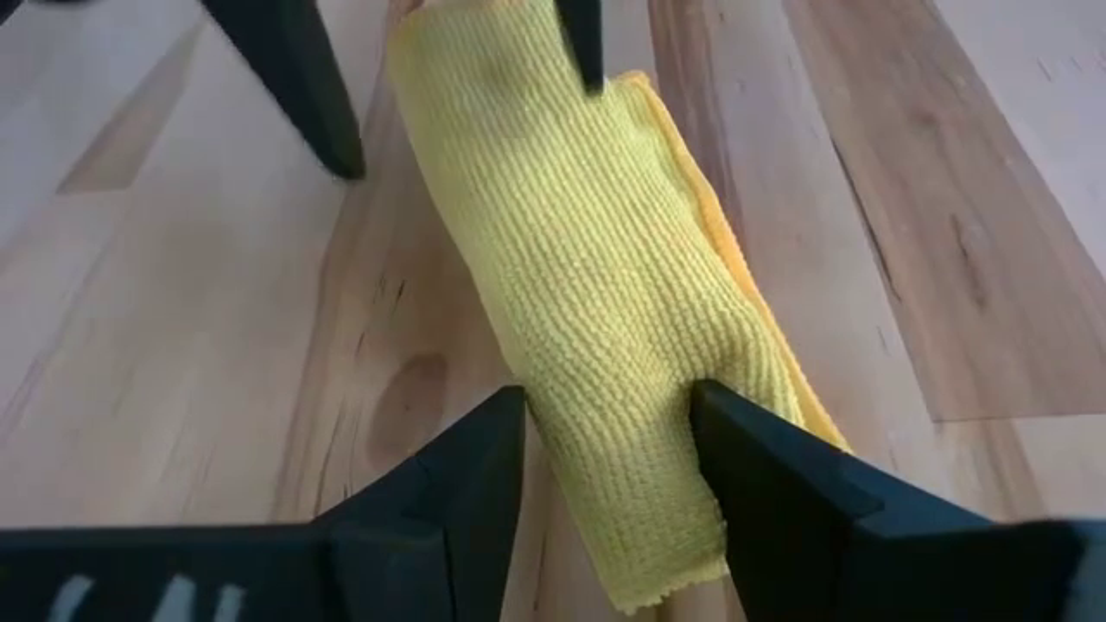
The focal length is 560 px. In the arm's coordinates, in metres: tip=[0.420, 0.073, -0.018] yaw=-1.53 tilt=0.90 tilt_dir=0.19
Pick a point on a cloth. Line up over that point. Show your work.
Cloth: at (574, 196)
Spot straight below the gripper: (615, 408)
Offset right in the image ≈ -0.006 m
Offset up in the image ≈ 0.044 m
Image right, in the arm's axes = (cos(yaw), sin(yaw)) = (cos(-1.53), sin(-1.53)) = (0.041, -0.999)
Image up, in the arm's axes = (-sin(yaw), cos(yaw)) = (0.999, 0.041)
Move = offset right * image right + offset up * image up = -0.006 * (0.041, -0.999) + 0.044 * (0.999, 0.041) = (0.044, 0.008) m
Target = tip + move = (0.420, 0.073) + (0.044, 0.008) = (0.464, 0.081) m
Distance to move = sqrt(0.044^2 + 0.008^2) = 0.045 m
Lined up before moving (within 0.02 m)? 0.045 >= 0.02, so no
